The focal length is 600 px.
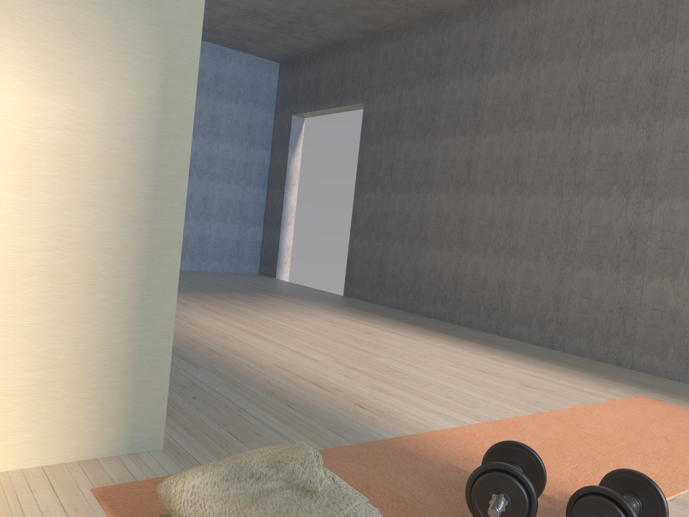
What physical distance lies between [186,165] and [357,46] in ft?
16.9

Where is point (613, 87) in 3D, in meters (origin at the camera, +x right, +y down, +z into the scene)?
(1.85, -1.17, 4.09)

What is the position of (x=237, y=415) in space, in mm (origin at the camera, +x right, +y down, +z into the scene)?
(-387, 568, 2167)

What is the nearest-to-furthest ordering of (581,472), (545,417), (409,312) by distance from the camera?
(581,472) < (545,417) < (409,312)

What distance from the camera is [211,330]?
371 cm

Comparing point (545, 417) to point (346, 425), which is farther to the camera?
point (545, 417)

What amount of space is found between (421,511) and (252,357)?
1.70 metres

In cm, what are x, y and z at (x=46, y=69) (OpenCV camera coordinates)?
(-75, -47, 150)

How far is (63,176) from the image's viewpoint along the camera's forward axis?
155cm

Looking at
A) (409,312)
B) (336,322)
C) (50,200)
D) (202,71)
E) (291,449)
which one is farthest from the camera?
(202,71)

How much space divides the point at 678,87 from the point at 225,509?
383 centimetres

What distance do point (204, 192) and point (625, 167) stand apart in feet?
16.1

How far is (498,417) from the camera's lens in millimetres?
2486

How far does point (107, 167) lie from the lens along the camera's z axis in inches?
63.3

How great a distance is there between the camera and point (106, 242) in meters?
1.63

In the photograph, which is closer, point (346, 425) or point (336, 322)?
point (346, 425)

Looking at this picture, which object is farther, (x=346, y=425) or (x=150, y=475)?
(x=346, y=425)

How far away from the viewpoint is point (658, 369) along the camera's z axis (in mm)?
3756

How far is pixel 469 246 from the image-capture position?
5034 millimetres

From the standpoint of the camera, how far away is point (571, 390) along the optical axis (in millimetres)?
3115

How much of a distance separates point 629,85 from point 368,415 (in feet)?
10.0

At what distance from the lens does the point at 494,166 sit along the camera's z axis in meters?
4.87

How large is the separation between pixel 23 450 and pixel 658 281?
11.9 ft
